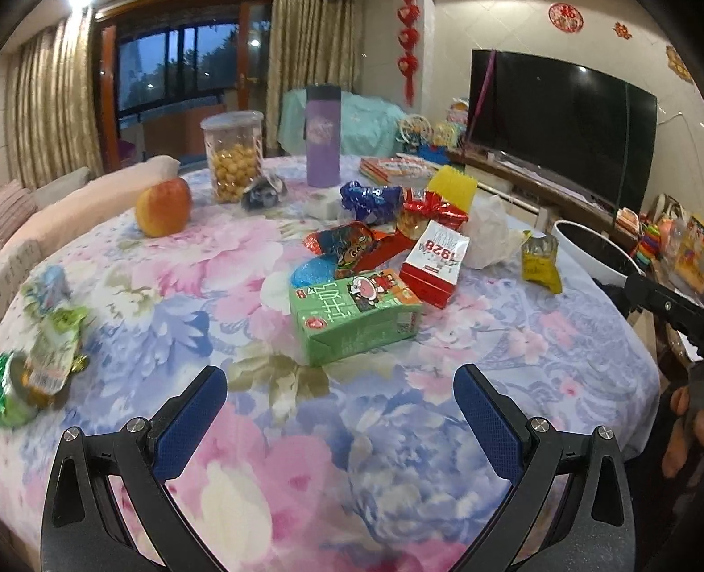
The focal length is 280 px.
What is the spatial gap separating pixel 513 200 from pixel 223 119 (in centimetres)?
141.4

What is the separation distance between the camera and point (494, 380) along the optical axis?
166 millimetres

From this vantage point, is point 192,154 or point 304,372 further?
point 192,154

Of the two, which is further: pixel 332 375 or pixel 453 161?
pixel 453 161

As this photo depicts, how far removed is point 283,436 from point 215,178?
16.05 inches

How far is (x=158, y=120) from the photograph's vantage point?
2.408m

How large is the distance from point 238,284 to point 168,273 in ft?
0.287

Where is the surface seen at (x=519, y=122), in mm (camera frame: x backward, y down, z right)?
(-1162, -938, 980)

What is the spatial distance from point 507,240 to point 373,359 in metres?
0.209

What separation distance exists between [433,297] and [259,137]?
36.1 centimetres

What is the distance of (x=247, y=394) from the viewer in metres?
0.153

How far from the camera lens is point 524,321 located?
216 mm

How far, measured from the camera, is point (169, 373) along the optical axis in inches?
6.11

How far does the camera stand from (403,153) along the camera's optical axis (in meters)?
1.910

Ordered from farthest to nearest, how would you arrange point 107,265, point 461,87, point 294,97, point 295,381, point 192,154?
point 192,154 → point 294,97 → point 461,87 → point 107,265 → point 295,381

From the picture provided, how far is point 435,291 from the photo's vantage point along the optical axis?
0.224 meters

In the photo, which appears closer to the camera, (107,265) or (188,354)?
(188,354)

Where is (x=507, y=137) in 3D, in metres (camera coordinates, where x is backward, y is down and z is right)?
(-1.272, -0.877, 0.936)

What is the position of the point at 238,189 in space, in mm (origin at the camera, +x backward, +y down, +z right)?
(-407, -159, -186)

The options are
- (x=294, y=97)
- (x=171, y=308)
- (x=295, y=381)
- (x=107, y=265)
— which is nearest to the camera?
(x=295, y=381)

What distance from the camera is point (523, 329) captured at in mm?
208

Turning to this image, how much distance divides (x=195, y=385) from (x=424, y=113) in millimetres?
2354

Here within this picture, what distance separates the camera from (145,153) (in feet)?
8.250
